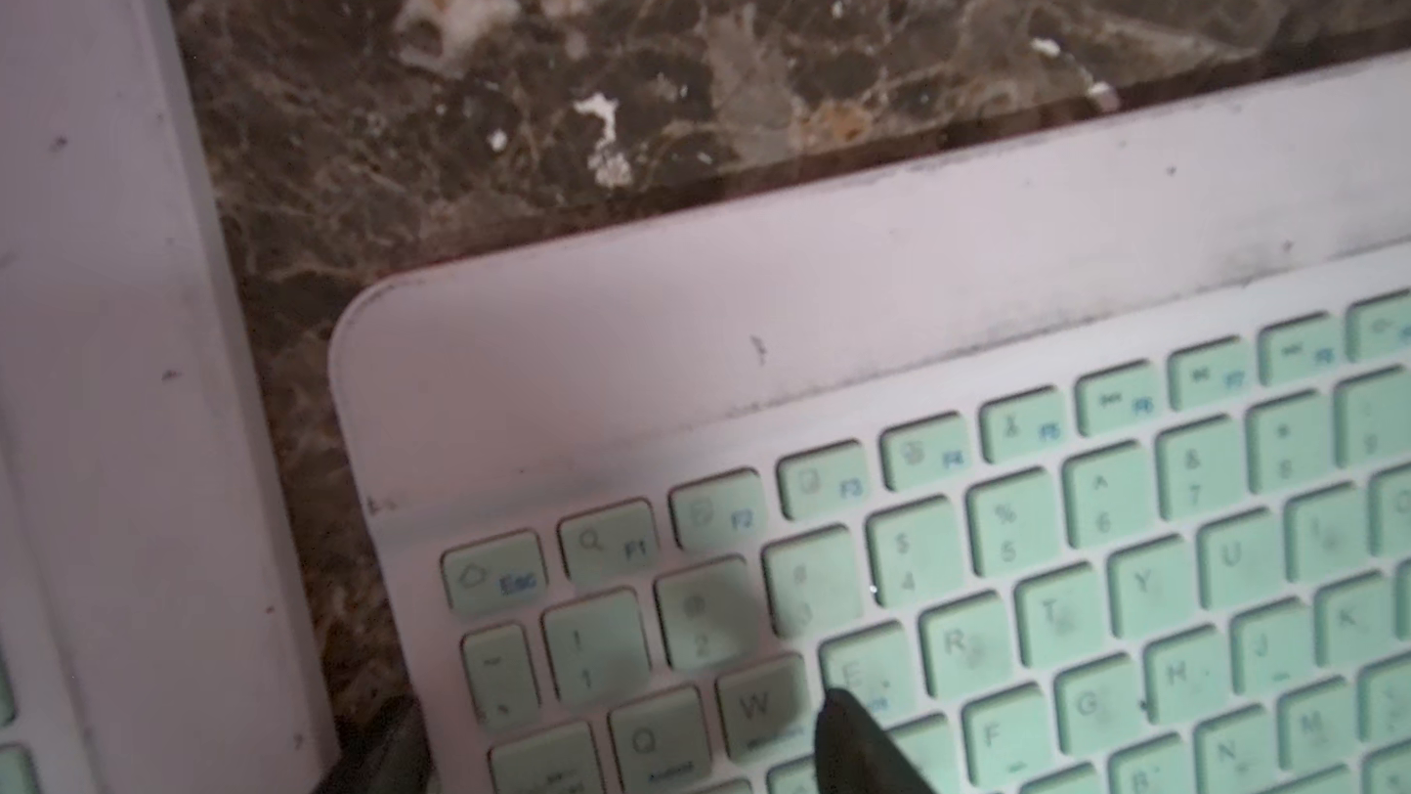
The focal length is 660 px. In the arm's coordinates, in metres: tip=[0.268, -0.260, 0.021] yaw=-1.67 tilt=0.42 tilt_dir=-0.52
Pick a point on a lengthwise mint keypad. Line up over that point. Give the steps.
Lengthwise mint keypad: pixel (1181, 593)
Going straight down, the gripper lands at: (615, 720)
Gap right in the image ≈ 0.094 m
Gap up in the image ≈ 0.012 m
Image right, in the arm's axes = (cos(yaw), sin(yaw)) = (cos(-1.67), sin(-1.67)) = (-0.099, -0.995)
Image up, in the arm's axes = (-sin(yaw), cos(yaw)) = (0.995, -0.099)
Move = gap right × image right + gap up × image up = 0.094 × (-0.099, -0.995) + 0.012 × (0.995, -0.099) = (0.003, -0.095) m
New position = tip + move = (0.268, -0.260) + (0.003, -0.095) = (0.271, -0.355) m
Distance to move = √(0.003² + (-0.095)²) = 0.095 m
Lined up to begin with (within 0.02 m)? 0.095 ≥ 0.02, so no
